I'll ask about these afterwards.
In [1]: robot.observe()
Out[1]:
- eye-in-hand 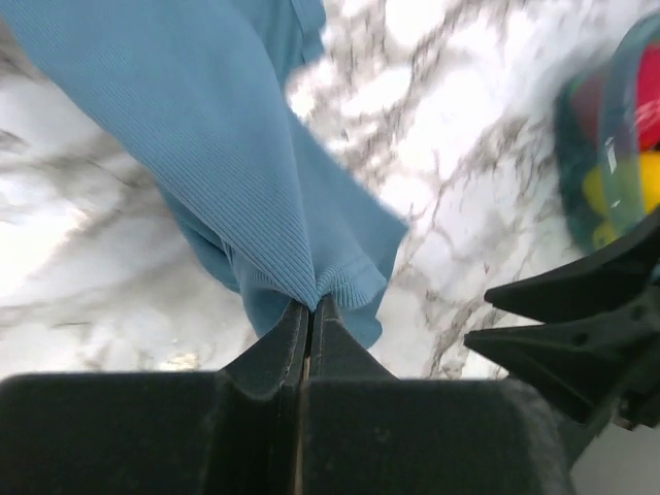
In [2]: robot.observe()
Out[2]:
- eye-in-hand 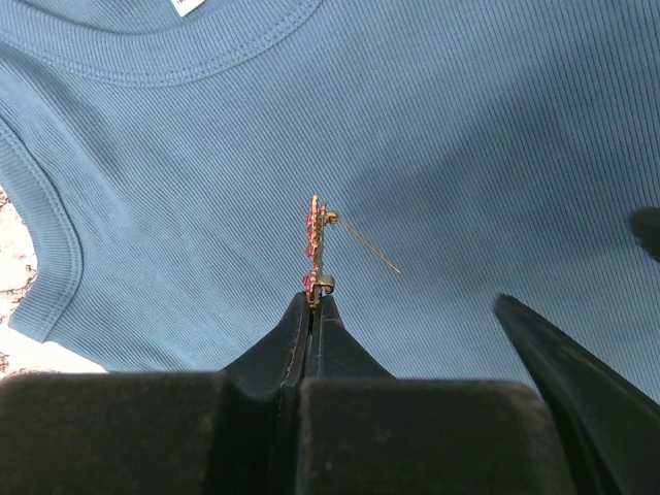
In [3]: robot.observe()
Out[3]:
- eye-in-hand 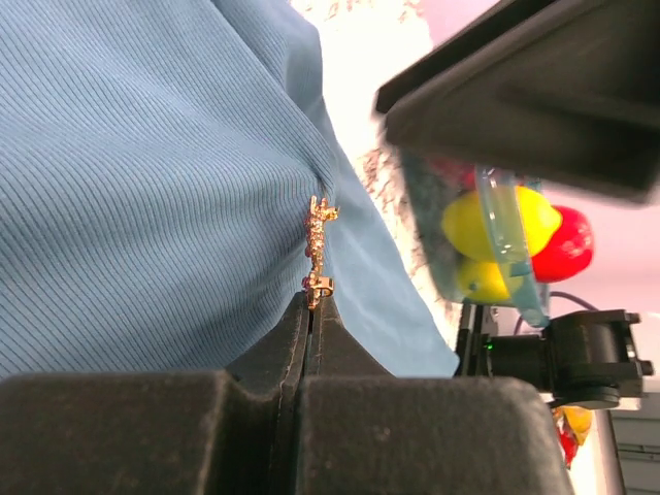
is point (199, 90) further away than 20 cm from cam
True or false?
false
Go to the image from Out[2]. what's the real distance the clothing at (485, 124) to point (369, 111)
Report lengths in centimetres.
About 4.2 cm.
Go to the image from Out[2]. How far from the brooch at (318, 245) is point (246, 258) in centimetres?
Around 7.1 cm.
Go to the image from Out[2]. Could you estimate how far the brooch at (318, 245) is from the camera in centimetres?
Close to 13.1 cm.
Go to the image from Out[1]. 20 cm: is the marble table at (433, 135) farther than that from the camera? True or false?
true
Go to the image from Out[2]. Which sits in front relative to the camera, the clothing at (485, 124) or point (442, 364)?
The clothing at (485, 124) is nearer.
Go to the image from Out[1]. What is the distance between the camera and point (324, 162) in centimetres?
Point (324, 162) sits about 27.4 cm away.
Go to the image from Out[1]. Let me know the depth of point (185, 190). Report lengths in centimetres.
That's 16.3 cm.
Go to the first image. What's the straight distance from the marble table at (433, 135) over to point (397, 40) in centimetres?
Looks like 7.9 cm.
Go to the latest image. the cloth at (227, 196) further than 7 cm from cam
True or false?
true
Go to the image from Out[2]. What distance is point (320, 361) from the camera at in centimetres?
Looks like 8.5 cm.
